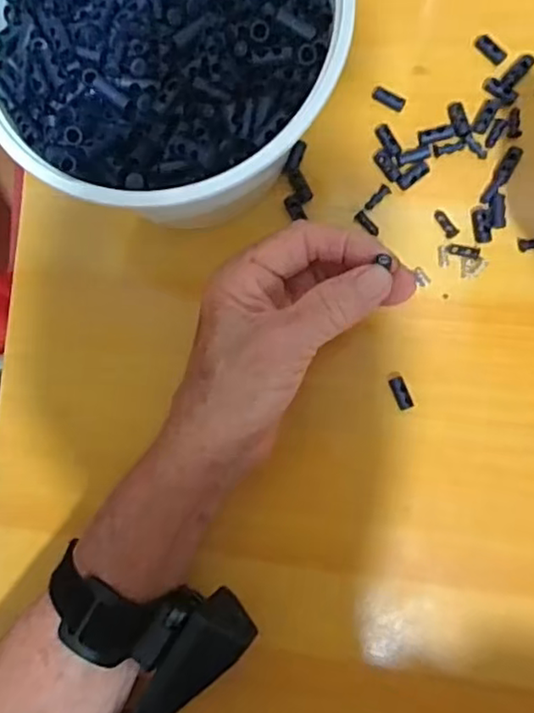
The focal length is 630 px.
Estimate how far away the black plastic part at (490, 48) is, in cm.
35.6
